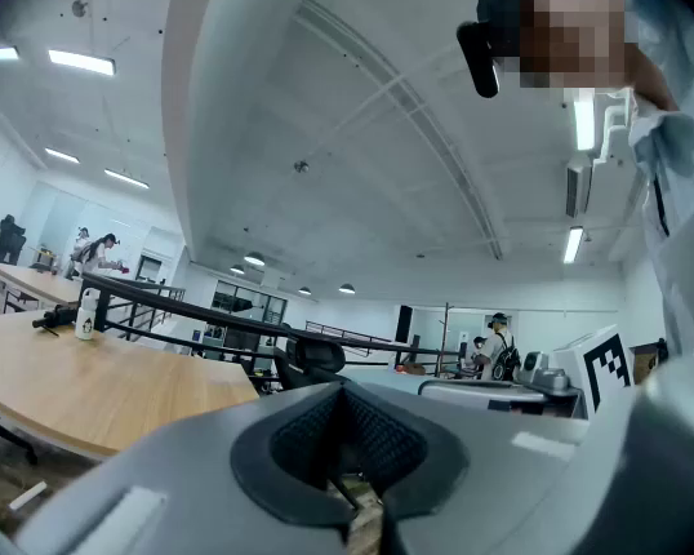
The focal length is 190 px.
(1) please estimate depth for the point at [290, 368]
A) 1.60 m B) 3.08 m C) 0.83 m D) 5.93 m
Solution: C
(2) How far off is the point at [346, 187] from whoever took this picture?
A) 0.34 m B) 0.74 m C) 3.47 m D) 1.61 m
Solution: C
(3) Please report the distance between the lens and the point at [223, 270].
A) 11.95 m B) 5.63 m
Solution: B
